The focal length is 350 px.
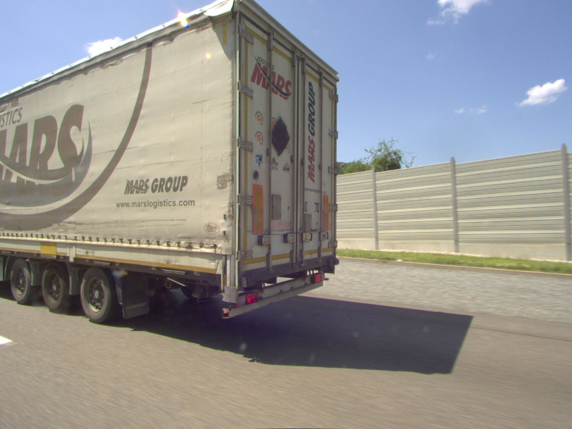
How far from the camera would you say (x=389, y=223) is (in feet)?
58.5

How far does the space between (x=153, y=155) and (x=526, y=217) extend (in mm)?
14592

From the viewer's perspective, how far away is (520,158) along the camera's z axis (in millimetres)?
13904

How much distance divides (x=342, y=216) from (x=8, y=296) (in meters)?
7.41

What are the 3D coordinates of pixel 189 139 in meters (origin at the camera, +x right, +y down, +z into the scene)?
(-1.15, -0.86, 4.26)

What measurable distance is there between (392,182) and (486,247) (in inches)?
205

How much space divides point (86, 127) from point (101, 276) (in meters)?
2.24

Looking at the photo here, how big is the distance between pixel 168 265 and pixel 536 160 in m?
14.7

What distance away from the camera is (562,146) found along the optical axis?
12.9 meters

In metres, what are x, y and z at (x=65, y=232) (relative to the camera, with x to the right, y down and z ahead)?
(-3.58, 0.29, 5.81)

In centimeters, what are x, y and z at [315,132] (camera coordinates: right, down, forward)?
(39, -103, 458)

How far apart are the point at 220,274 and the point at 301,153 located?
1.68 metres

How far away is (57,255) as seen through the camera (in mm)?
5990

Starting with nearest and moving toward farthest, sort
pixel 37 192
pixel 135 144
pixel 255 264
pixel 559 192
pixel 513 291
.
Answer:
pixel 255 264 < pixel 135 144 < pixel 37 192 < pixel 513 291 < pixel 559 192

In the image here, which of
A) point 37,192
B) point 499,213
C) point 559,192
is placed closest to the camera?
point 37,192

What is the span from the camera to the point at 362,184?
61.8ft

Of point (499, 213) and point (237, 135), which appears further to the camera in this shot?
point (499, 213)

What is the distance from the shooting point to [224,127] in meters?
3.96

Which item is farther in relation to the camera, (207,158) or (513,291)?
(513,291)

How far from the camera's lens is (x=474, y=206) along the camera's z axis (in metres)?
15.1

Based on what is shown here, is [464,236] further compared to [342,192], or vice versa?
[464,236]

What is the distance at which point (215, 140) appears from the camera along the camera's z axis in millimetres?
4043

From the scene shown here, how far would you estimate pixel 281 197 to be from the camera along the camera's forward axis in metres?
3.89
